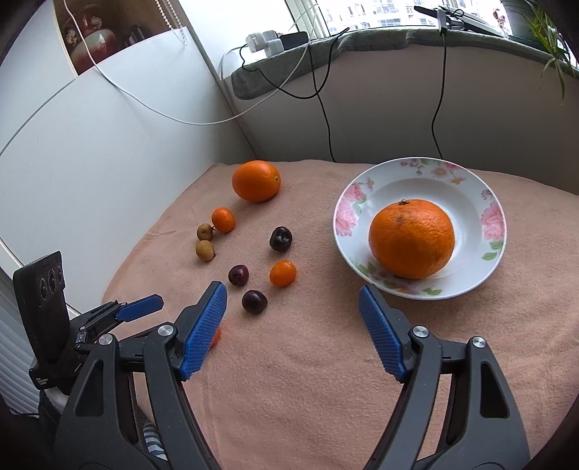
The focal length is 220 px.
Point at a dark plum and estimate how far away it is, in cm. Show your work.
Location: (254, 300)
Edges: (245, 292), (263, 310)
Size in pixels = sqrt((263 - 245)^2 + (310 - 292)^2) = 25 px
Physical size: about 2.5 cm
Distance from the camera = focal length * physical size / size in pixels = 220 * 2.5 / 25 = 22.0 cm
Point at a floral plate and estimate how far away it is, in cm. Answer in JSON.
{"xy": [473, 208], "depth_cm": 17.2}
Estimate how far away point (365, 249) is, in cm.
19.7
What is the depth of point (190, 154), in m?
0.47
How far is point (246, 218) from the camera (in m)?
0.33
